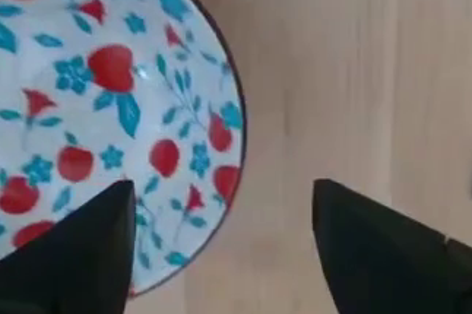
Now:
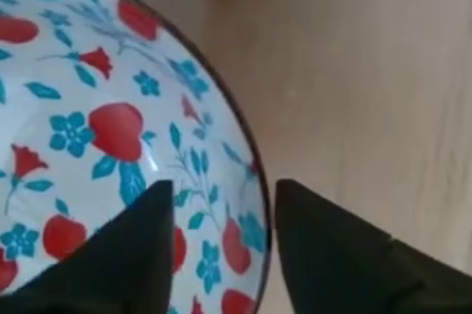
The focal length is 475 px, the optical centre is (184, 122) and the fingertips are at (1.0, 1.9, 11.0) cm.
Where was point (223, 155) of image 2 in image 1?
[202, 62]
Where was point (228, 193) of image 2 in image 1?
[210, 93]
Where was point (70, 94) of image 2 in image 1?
[70, 41]
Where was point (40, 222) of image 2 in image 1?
[53, 153]
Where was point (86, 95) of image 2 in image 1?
[84, 41]
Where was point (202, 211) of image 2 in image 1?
[188, 120]
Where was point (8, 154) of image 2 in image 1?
[21, 97]
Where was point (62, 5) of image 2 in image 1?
out of view
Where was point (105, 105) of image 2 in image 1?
[100, 48]
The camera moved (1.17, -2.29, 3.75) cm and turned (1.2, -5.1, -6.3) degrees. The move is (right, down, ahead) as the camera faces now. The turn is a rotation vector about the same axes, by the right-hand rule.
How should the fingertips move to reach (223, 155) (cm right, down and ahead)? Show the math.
Same point in image 1: (202, 62)
Lens distortion: small
With the camera's turn undone = (202, 62) rotated by (-1.2, 5.1, 6.3) degrees = (250, 76)
Parallax in y = 76 - 155 = -79 px
Pixels from centre = 76 - 122 = -46 px
Depth = (focal length * move down - pixels from centre * move ahead) / parallax = (475 * (-2.29) - (-46) * 3.75) / (-79) = (-1087.75 - (-172.5)) / (-79) = -915.25 / (-79) = 11.6 cm
Right of the camera = (x - centre x) * depth / focal length = (223 - 184) * 11.6 / 475 = 1.0 cm
Down from the camera = (y - centre y) * depth / focal length = (155 - 122) * 11.6 / 475 = 0.8 cm
From the fingertips = (right, down, depth) - fingertips = (1.0, 0.8, 11.6) - (1.0, 1.9, 11.0) = (0.0, -1.1, 0.6) cm
Would the fingertips close on that exact spot? maybe
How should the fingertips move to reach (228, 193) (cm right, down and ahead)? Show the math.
Same point in image 1: (210, 93)
Lens distortion: small
With the camera's turn undone = (210, 93) rotated by (-1.2, 5.1, 6.3) degrees = (255, 108)
Parallax in y = 108 - 193 = -85 px
Pixels from centre = 108 - 122 = -14 px
Depth = (focal length * move down - pixels from centre * move ahead) / parallax = (475 * (-2.29) - (-14) * 3.75) / (-85) = (-1087.75 - (-52.5)) / (-85) = -1035.25 / (-85) = 12.2 cm
Right of the camera = (x - centre x) * depth / focal length = (228 - 184) * 12.2 / 475 = 1.1 cm
Down from the camera = (y - centre y) * depth / focal length = (193 - 122) * 12.2 / 475 = 1.8 cm
From the fingertips = (right, down, depth) - fingertips = (1.1, 1.8, 12.2) - (1.0, 1.9, 11.0) = (0.1, -0.1, 1.2) cm
Would the fingertips close on that exact spot? maybe
